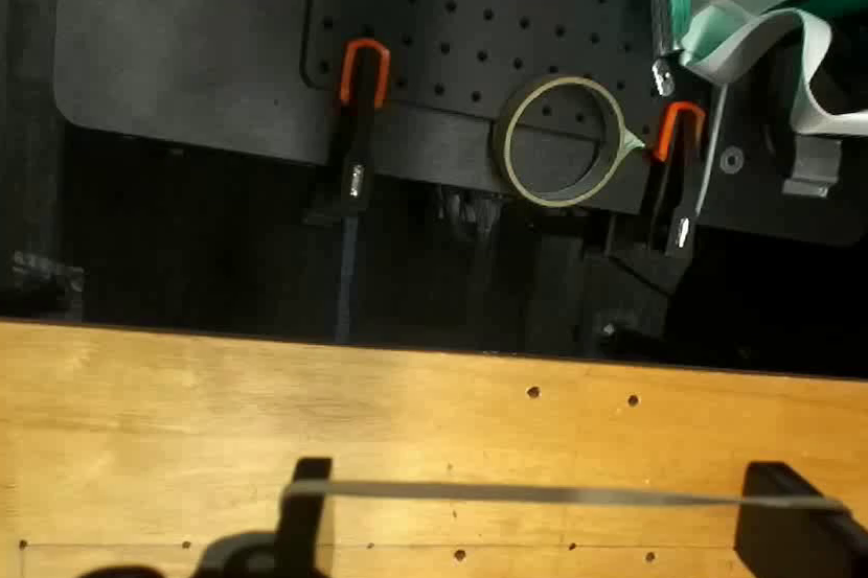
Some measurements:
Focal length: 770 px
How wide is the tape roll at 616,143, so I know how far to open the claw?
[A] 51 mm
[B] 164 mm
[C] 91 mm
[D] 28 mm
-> C
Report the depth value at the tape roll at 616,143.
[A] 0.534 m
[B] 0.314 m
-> A
